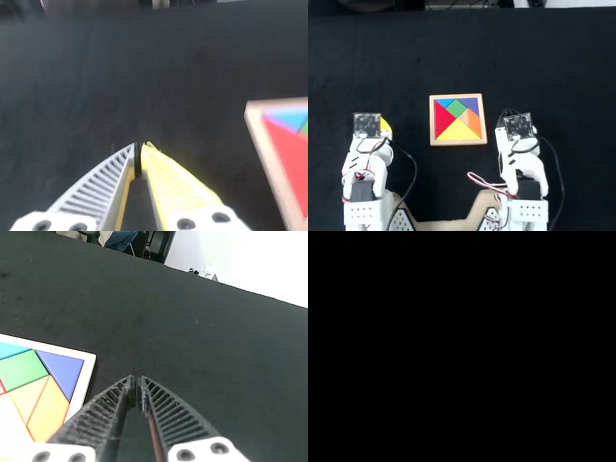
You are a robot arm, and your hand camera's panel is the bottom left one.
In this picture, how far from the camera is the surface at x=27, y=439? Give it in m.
about 0.169 m
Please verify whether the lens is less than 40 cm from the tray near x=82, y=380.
yes
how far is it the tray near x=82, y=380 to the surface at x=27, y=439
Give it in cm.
about 6.4 cm
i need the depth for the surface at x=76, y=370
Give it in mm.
about 216 mm
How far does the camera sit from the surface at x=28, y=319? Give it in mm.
about 245 mm
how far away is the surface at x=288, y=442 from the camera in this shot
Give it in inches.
about 9.1 in
